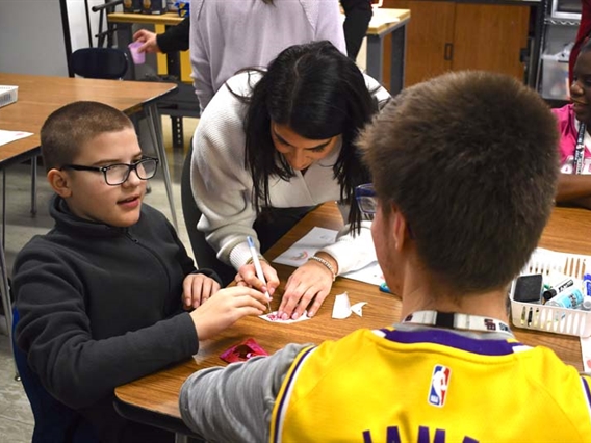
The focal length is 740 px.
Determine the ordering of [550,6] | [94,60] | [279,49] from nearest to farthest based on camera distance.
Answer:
[279,49] → [94,60] → [550,6]

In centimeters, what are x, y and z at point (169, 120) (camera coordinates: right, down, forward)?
(-97, -78, 574)

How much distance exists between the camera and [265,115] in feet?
5.34

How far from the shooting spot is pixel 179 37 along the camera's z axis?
11.2ft

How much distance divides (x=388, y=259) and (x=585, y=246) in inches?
41.0

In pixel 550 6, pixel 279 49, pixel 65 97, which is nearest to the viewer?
pixel 279 49

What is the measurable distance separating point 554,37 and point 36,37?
3655 mm

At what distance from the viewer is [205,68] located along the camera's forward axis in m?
2.69

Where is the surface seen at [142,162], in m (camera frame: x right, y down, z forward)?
(-0.32, -0.12, 1.56)

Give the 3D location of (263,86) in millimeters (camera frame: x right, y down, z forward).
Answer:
(-68, -287, 1587)

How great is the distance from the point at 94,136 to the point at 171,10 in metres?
3.79

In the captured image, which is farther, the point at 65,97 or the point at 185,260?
the point at 65,97

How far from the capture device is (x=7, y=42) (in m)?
5.33

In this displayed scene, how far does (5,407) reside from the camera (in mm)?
2467

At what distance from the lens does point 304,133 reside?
60.0 inches

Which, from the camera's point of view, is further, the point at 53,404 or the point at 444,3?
the point at 444,3

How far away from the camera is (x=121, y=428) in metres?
1.42

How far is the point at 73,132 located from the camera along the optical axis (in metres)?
1.50

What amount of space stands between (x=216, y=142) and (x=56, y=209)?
1.35 ft

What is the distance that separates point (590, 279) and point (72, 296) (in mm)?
1005

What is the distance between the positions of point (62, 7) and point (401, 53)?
2.38 m

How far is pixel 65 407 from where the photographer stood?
55.6 inches

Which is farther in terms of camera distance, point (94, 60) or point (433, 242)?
point (94, 60)
